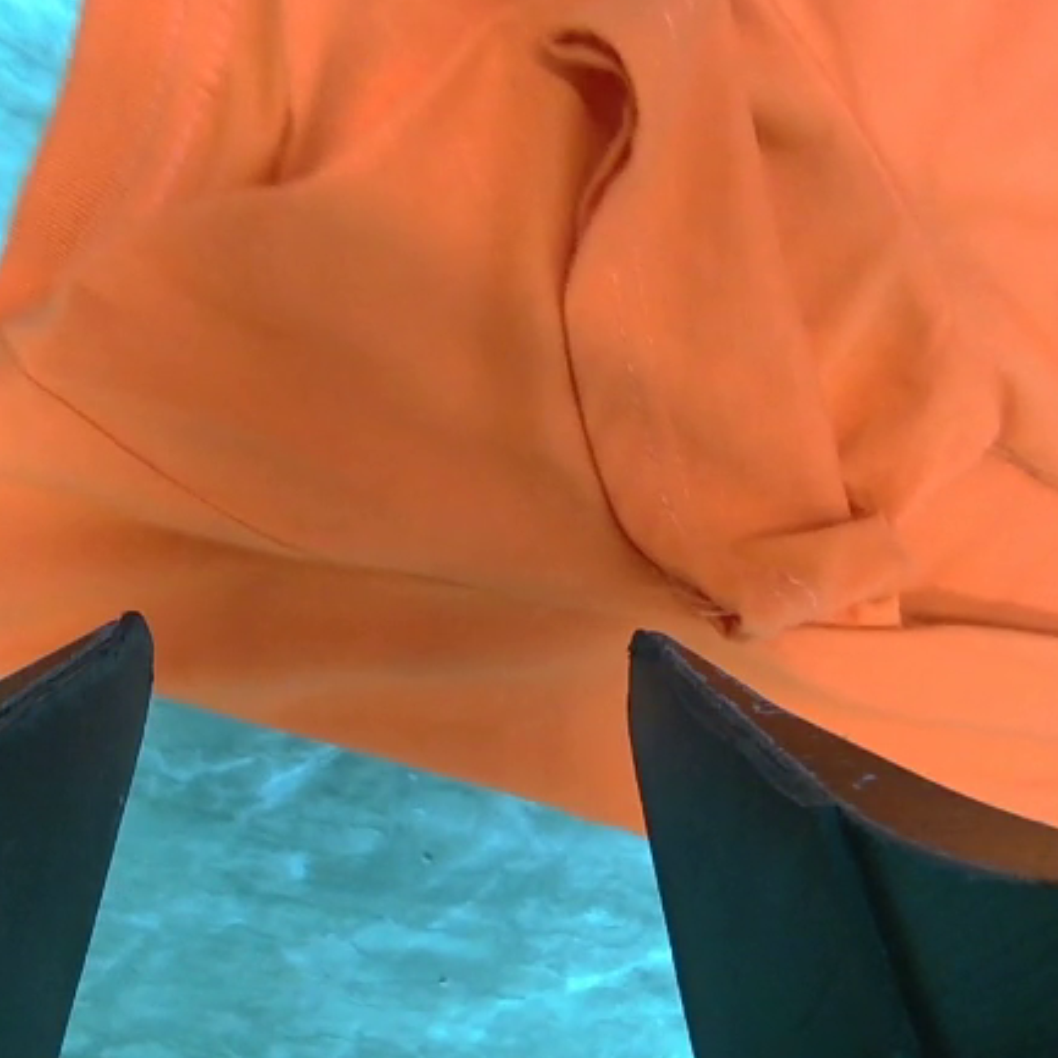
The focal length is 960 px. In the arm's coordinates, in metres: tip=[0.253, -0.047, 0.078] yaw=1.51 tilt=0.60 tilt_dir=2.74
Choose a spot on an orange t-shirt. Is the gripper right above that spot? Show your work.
Orange t-shirt: pixel (467, 309)
Spot straight below the gripper: (344, 549)
Error right in the image ~ 0.026 m
Error up in the image ~ 0.047 m
Image right, in the arm's axes = (cos(yaw), sin(yaw)) = (cos(1.51), sin(1.51)) = (0.061, 0.998)
Image up, in the arm's axes = (-sin(yaw), cos(yaw)) = (-0.998, 0.061)
Move = error right * image right + error up * image up = 0.026 * (0.061, 0.998) + 0.047 * (-0.998, 0.061) = (-0.045, 0.029) m
Target = tip + move = (0.253, -0.047) + (-0.045, 0.029) = (0.208, -0.018) m
Distance to move = sqrt((-0.045)**2 + 0.029**2) = 0.054 m
Lined up (within 0.02 m)? 0.054 >= 0.02, so no
